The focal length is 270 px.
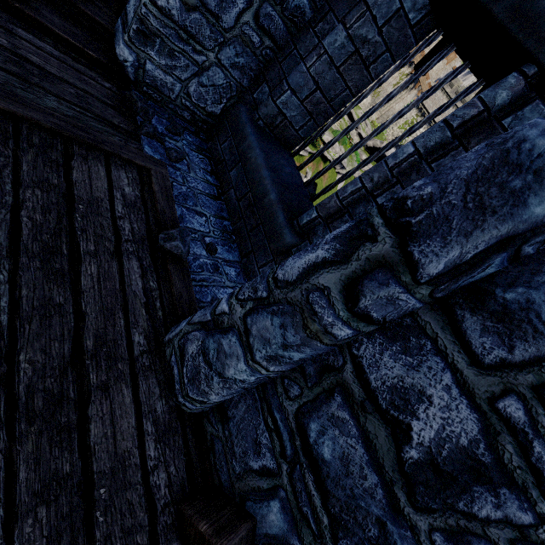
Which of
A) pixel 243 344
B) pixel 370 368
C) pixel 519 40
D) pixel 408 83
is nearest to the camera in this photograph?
pixel 370 368

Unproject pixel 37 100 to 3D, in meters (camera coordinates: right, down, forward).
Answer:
(-1.84, -1.35, 2.13)

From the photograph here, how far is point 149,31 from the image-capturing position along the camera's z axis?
2.64 meters

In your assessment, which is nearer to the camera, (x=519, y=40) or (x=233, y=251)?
(x=519, y=40)

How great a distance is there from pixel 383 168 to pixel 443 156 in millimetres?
414

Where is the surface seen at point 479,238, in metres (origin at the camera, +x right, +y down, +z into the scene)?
(0.64, -0.11, 0.84)

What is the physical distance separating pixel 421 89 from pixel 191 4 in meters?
41.1

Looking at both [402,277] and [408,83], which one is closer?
[402,277]

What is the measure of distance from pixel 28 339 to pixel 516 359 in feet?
7.05

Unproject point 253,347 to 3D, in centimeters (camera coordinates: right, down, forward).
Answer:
(-9, 37, 134)

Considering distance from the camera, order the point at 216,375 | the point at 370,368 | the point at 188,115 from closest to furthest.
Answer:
the point at 370,368 → the point at 216,375 → the point at 188,115

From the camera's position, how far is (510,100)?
1811 millimetres

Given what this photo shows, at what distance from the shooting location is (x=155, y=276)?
7.01 feet

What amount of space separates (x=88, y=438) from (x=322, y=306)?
1.39 meters

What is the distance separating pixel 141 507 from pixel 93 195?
202 centimetres

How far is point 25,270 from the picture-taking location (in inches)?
59.6

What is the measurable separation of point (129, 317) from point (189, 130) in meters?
2.79

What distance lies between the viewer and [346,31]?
259 centimetres

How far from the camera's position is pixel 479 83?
2.26 meters

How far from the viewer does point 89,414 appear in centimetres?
145

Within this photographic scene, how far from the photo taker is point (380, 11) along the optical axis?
2.48 meters

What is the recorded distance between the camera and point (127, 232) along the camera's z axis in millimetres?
2121
